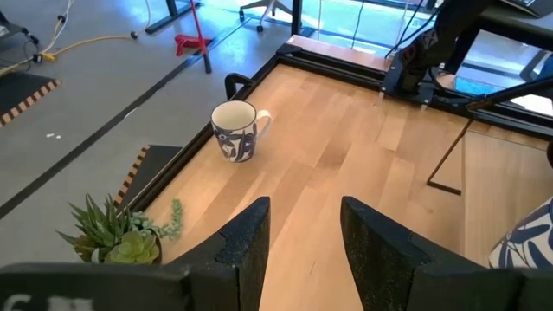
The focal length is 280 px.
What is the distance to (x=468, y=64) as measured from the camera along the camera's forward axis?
86.98 inches

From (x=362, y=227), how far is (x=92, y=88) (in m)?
2.618

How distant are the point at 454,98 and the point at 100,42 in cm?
299.3

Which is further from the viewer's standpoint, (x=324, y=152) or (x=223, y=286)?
(x=324, y=152)

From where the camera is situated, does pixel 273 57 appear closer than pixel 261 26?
Yes

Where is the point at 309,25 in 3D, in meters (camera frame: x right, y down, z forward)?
(0.333, -1.315, 2.835)

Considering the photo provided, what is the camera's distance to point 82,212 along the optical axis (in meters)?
0.395

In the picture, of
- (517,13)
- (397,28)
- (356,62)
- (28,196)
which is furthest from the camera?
(397,28)

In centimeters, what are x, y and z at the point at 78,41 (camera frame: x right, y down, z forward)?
(-187.3, -107.9, 264.0)

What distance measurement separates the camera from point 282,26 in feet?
9.517

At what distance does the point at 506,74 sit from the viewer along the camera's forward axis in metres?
2.136

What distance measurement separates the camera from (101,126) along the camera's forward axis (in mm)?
1907

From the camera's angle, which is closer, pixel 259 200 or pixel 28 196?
pixel 259 200

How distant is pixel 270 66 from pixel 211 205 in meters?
0.462

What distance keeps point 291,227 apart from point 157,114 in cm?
177.7

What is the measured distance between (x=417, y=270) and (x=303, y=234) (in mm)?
451

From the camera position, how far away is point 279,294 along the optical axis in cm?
42.8

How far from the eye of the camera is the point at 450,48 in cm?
58.6

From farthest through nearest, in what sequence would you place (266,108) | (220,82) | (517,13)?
(220,82)
(517,13)
(266,108)

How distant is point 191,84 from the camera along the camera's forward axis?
2236 millimetres

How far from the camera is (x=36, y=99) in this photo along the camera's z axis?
2086 millimetres

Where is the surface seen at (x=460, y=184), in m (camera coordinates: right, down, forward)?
(0.374, 0.058, 0.560)

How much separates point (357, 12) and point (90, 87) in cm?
271.4
